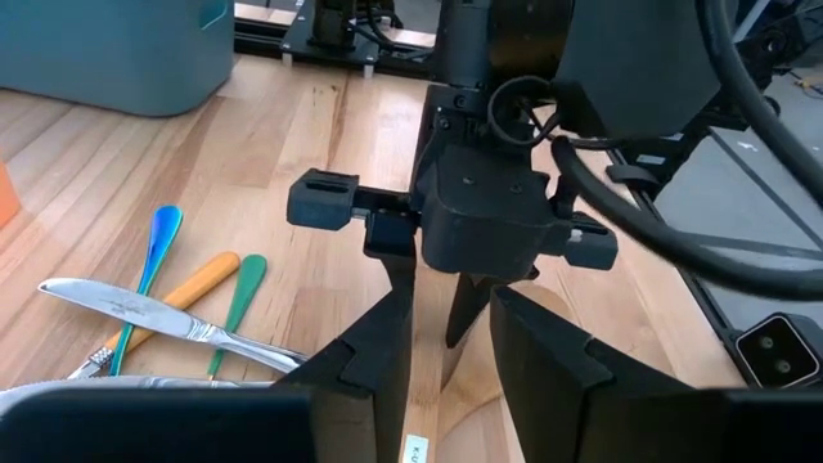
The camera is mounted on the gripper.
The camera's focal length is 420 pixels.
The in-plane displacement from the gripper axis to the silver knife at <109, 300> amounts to 0.197 m left and 0.068 m down.
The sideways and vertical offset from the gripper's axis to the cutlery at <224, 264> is 0.147 m left and 0.065 m down.
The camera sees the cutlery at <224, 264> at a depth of 0.296 m.
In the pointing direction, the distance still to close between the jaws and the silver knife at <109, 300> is 0.126 m.
